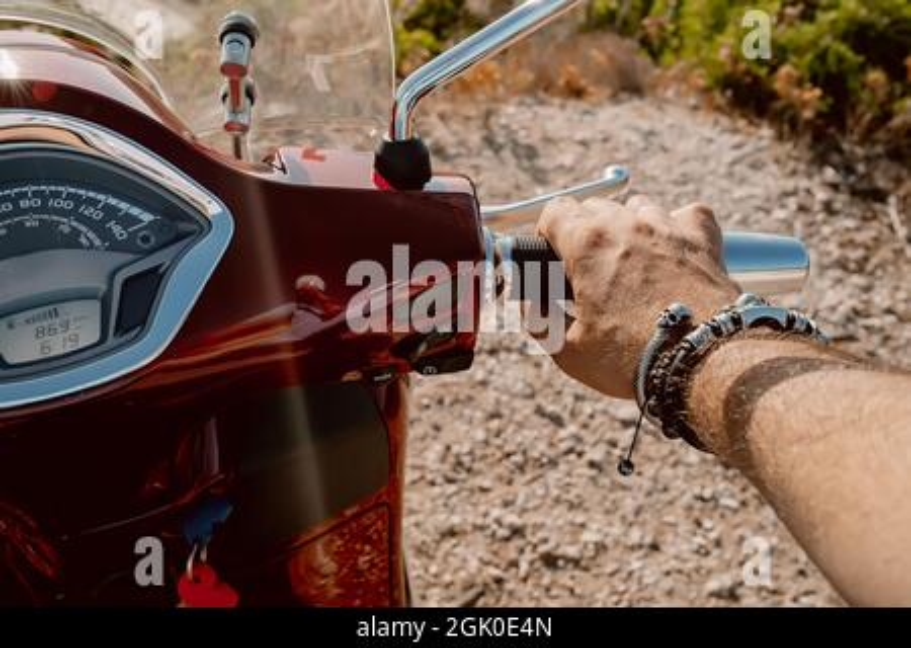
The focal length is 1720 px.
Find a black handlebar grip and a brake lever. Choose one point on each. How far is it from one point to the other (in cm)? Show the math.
Black handlebar grip: pixel (537, 268), depth: about 91.3 cm
Brake lever: pixel (539, 203), depth: about 93.8 cm
Difference in the image plane: about 3.6 cm
Depth difference = 93.8 - 91.3 = 2.5 cm
Distance = sqrt(difference in the image plane^2 + depth difference^2) = sqrt(3.6^2 + 2.5^2) = 4.4 cm
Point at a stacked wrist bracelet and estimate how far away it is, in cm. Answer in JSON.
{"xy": [689, 353], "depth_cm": 86.9}
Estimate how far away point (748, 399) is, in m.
0.849
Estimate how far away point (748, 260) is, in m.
0.932
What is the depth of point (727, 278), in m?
0.927
